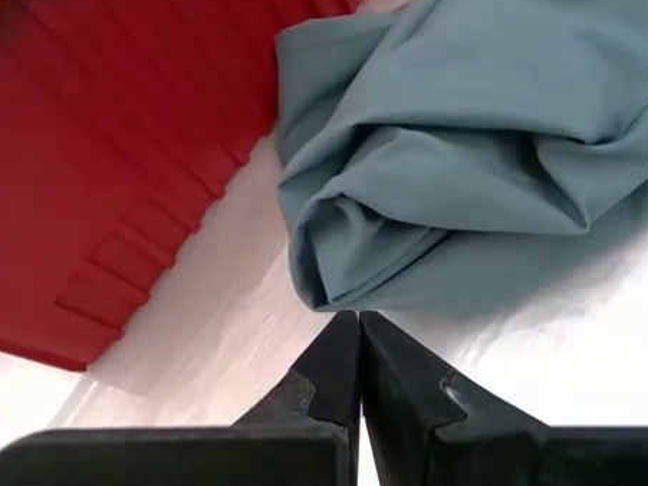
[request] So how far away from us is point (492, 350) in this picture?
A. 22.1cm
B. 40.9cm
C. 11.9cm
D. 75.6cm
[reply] A
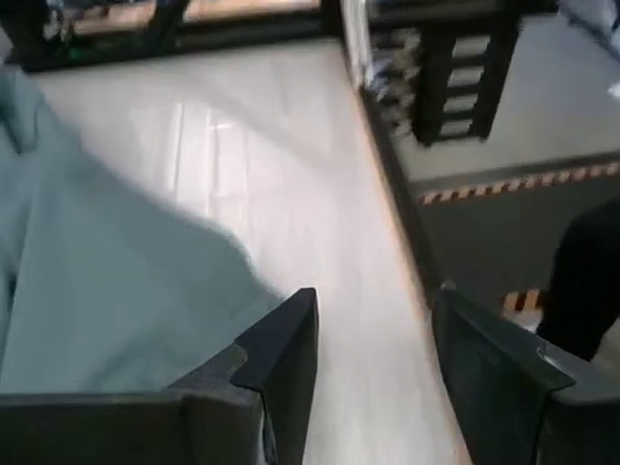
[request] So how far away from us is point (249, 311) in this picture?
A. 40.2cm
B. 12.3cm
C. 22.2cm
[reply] C
